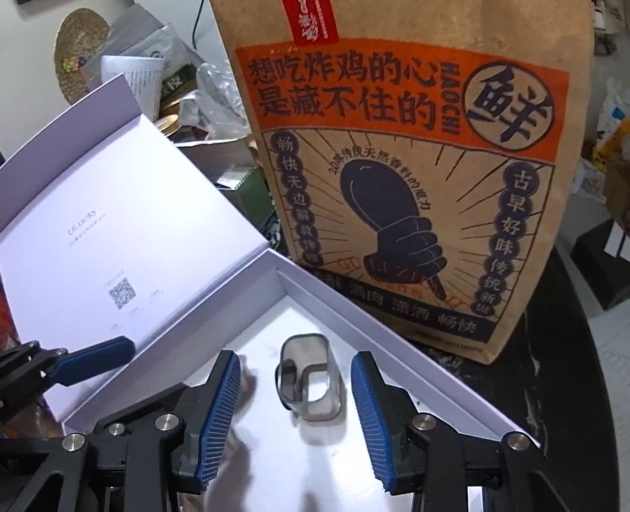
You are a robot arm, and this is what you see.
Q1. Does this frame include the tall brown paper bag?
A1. Yep.

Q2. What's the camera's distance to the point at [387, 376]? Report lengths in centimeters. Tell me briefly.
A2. 21 centimeters, roughly.

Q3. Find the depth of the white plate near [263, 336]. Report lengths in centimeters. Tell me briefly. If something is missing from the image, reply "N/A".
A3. N/A

